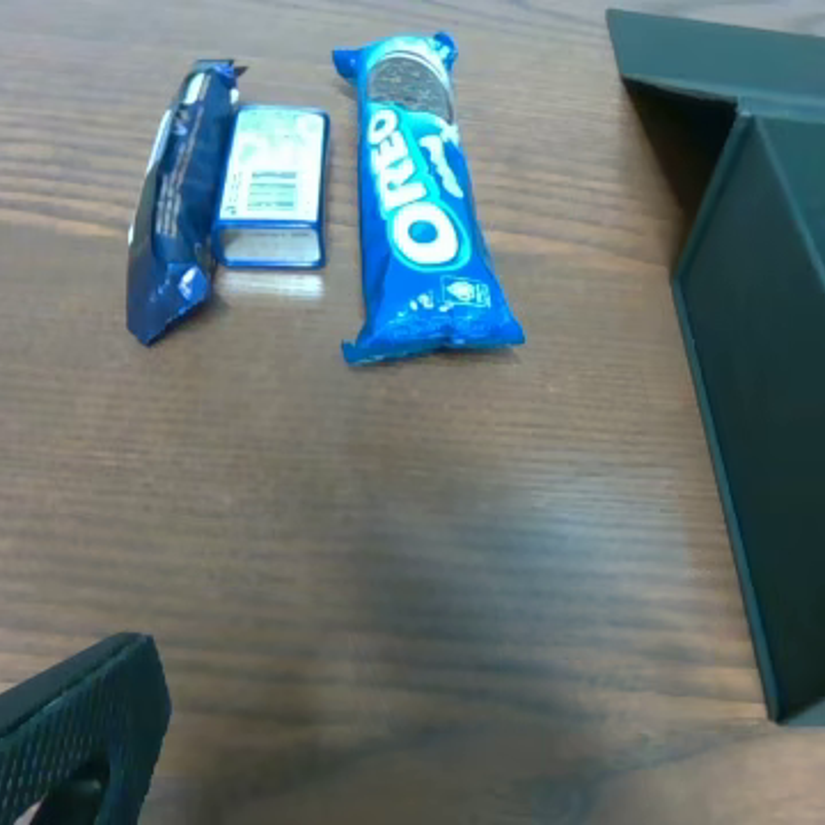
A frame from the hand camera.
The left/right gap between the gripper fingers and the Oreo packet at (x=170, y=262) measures 108 millimetres to the left.
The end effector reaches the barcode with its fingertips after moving 86 millimetres to the left, 26 millimetres up and 221 millimetres forward.
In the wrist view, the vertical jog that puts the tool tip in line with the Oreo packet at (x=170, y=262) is 9 millimetres up.
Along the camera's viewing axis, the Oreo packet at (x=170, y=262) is 244 millimetres out.
